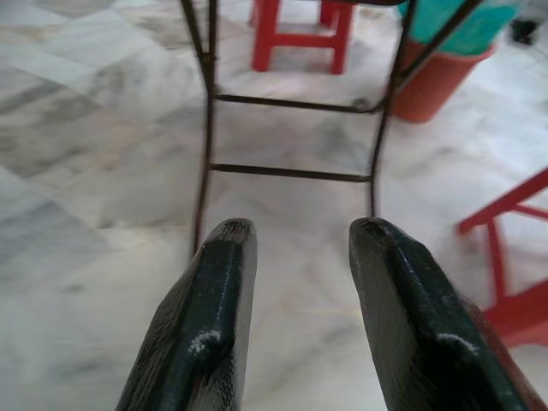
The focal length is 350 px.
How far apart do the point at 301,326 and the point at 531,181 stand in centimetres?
56.6

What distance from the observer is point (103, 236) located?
0.826 metres

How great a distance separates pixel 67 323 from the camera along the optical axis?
758 mm

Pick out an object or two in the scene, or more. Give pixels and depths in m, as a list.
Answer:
- table legs (209,128): 0.727 m

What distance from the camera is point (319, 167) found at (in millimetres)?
944

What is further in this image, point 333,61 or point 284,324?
point 333,61

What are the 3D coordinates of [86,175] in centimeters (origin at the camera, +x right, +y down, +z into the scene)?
(-49.0, -8.7, 88.6)

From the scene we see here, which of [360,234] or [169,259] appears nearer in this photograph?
[360,234]

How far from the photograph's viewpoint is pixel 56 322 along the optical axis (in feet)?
2.488

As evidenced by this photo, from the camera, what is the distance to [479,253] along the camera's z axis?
867 mm

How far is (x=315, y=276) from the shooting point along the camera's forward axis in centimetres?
81.7

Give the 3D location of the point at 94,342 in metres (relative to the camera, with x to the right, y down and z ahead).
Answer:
(-0.394, 0.284, 0.744)

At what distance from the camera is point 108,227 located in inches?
32.86

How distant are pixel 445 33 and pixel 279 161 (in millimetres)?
498

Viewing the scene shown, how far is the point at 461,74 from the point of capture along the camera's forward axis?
0.901 metres

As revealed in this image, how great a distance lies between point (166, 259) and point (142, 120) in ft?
1.400

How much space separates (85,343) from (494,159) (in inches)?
46.53

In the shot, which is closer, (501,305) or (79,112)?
(501,305)
